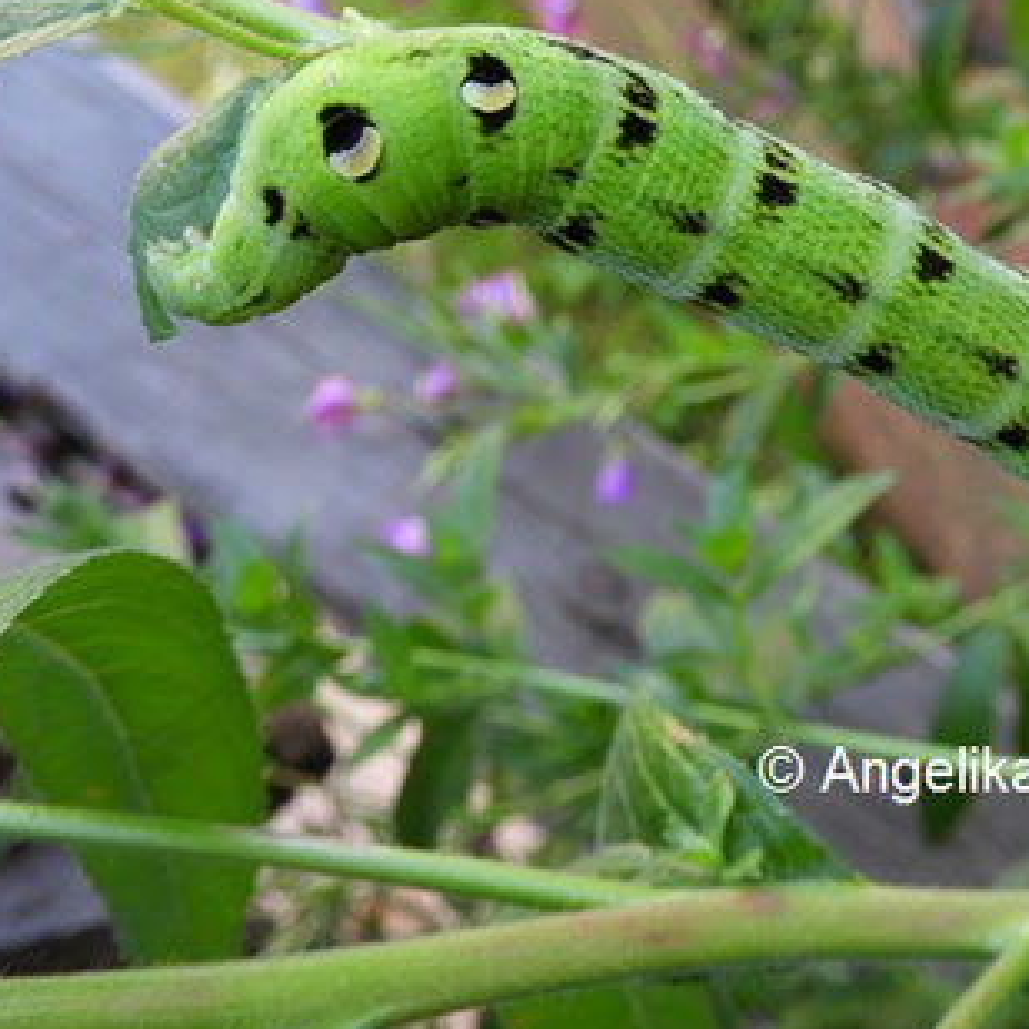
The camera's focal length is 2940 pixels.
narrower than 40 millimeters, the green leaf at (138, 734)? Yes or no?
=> Yes.
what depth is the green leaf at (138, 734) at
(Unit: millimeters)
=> About 191 millimeters.
